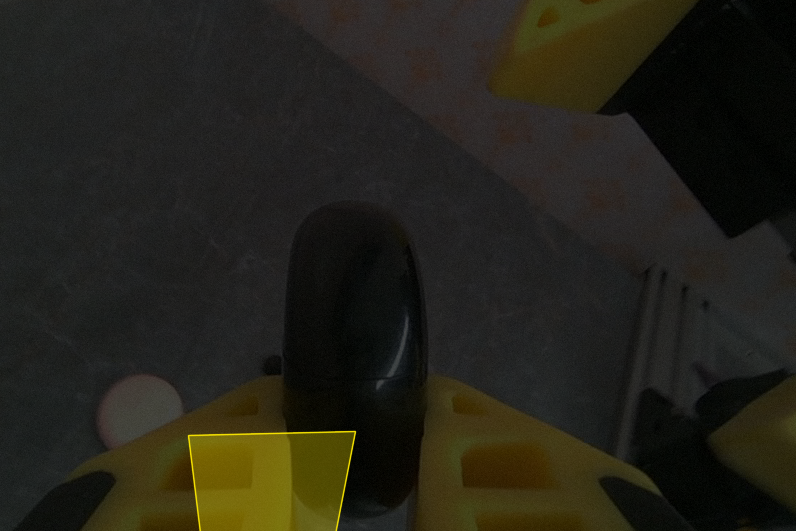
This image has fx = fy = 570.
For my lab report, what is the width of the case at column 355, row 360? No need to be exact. It's about 2 cm across.
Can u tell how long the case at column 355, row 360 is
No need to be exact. Best guess, 4 cm.
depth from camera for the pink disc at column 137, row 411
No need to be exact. Estimated at 33 cm.
